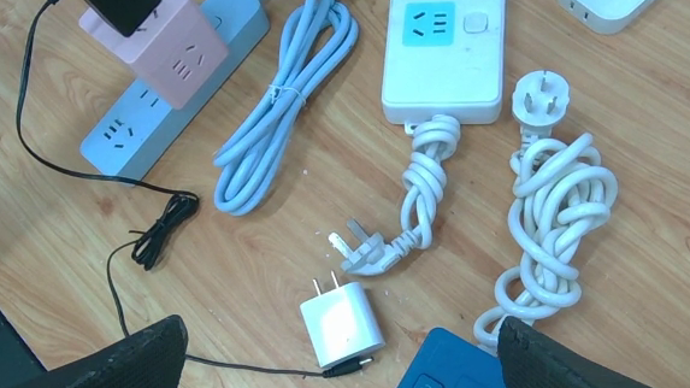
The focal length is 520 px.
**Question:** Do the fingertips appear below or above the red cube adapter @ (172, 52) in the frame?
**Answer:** Below.

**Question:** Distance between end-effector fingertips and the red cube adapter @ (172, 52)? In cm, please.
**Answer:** 27.2 cm.

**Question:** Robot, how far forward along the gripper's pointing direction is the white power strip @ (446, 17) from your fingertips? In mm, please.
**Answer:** 271 mm.

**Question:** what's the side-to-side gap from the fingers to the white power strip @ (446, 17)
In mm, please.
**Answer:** 63 mm to the right.

